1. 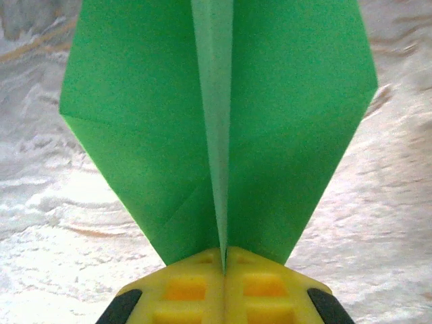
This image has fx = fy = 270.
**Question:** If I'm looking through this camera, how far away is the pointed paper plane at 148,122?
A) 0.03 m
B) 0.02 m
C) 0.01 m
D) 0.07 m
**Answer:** D)

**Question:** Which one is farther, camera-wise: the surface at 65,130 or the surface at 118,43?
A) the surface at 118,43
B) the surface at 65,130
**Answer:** B)

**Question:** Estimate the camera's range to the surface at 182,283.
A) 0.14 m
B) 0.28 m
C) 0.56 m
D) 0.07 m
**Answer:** D)

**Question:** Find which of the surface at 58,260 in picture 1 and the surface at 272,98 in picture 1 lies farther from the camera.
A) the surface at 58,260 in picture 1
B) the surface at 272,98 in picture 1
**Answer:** A)

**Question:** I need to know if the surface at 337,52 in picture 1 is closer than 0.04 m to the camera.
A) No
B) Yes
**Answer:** A)

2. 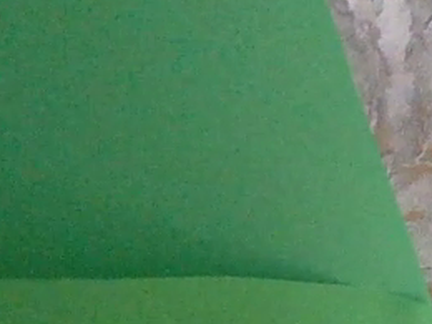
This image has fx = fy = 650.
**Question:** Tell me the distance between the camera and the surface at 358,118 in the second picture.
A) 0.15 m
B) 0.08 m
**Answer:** B)

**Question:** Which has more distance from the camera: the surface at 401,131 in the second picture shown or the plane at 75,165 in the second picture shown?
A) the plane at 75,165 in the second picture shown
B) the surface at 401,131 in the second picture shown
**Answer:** B)

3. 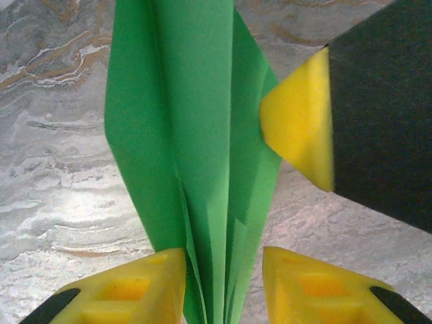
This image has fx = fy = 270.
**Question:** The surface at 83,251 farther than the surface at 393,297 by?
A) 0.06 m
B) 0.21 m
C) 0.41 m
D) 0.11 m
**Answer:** A)

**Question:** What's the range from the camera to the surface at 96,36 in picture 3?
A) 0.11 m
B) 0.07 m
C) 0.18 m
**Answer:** A)

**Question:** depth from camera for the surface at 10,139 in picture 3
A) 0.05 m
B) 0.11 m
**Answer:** B)

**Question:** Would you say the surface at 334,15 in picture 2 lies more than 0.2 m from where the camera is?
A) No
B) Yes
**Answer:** A)

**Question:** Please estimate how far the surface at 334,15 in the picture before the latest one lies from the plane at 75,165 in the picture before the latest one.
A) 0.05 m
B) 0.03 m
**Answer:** B)

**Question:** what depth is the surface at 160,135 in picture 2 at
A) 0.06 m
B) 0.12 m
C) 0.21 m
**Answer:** A)

